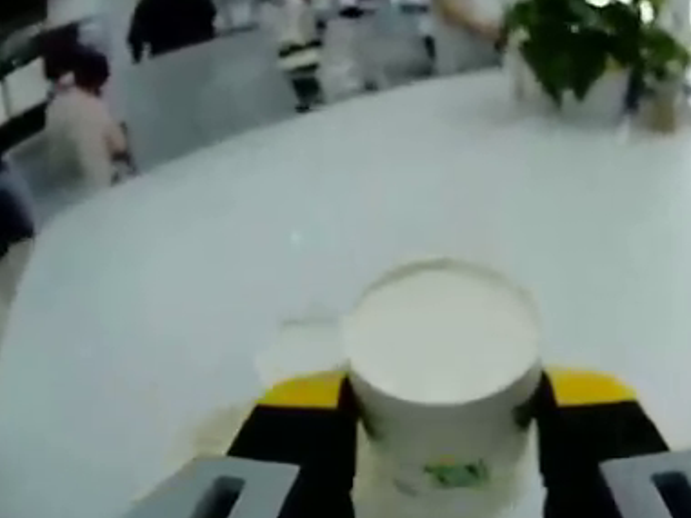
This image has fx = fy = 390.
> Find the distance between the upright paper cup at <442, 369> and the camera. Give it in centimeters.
9
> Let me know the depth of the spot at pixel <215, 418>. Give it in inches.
10
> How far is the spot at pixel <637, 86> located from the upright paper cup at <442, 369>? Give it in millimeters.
790
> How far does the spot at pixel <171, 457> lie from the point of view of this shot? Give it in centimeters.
23
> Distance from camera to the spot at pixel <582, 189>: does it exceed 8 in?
Yes.
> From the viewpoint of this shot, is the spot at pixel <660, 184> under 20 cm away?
No.
